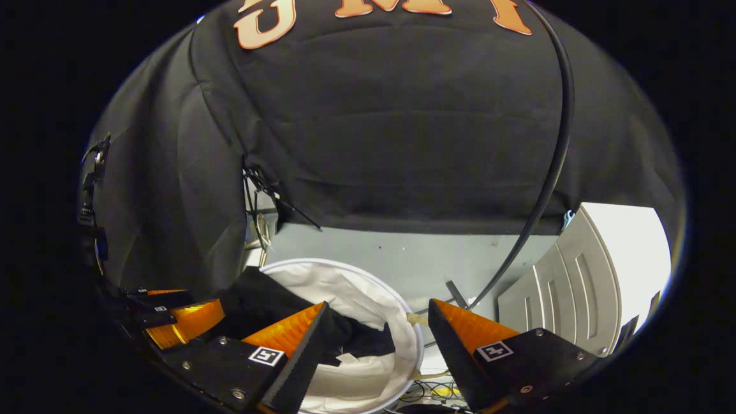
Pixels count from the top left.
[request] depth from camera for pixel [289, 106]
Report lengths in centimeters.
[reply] about 67.2 cm
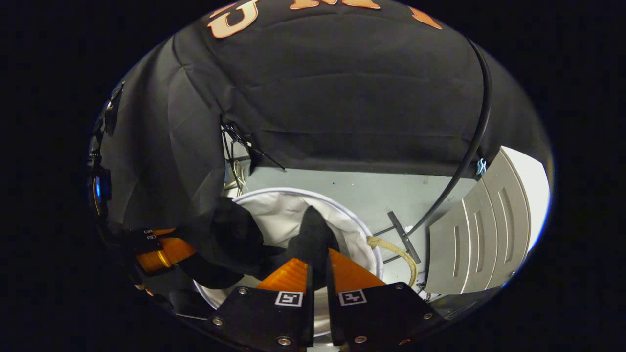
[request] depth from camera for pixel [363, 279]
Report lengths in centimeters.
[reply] about 8.1 cm
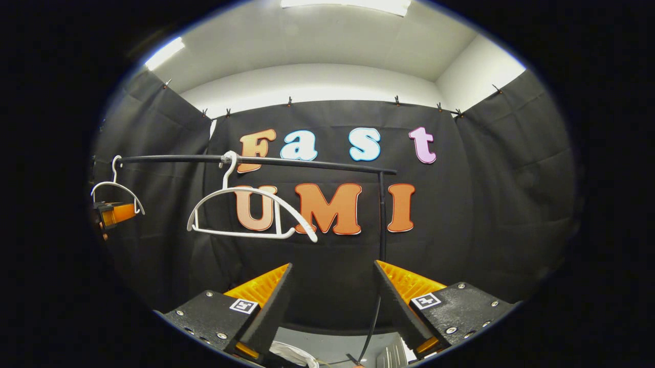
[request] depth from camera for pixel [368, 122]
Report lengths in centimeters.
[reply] about 108.1 cm
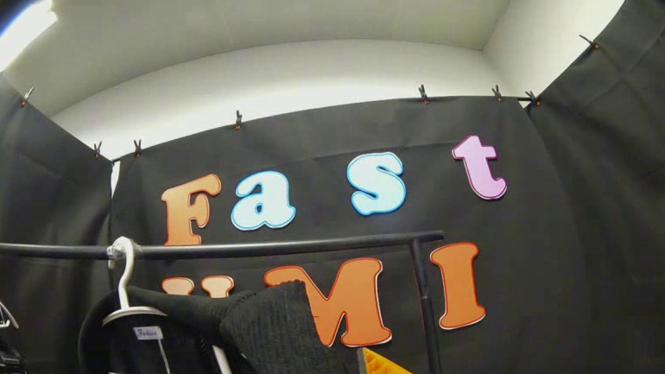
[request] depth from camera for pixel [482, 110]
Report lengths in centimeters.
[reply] about 119.4 cm
